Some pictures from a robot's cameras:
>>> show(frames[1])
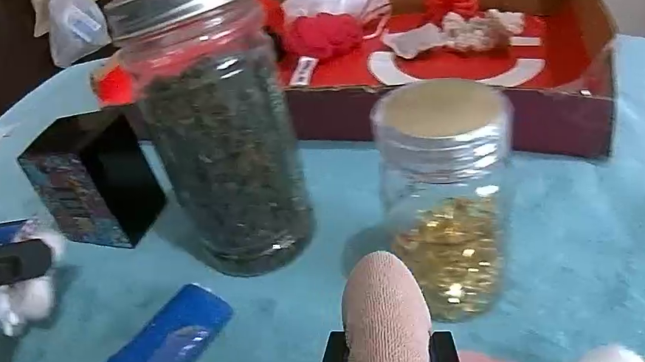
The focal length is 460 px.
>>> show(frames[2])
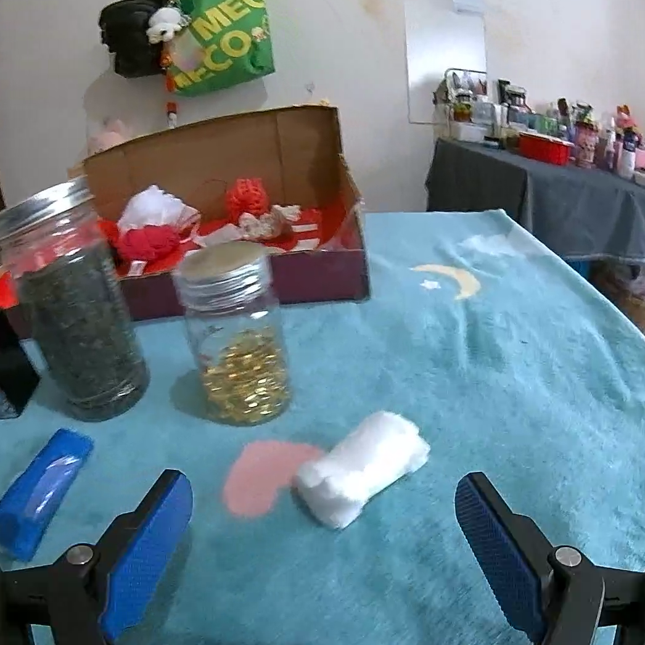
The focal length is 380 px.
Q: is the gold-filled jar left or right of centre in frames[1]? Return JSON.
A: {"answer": "right"}
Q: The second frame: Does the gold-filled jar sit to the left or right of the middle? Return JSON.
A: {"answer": "left"}
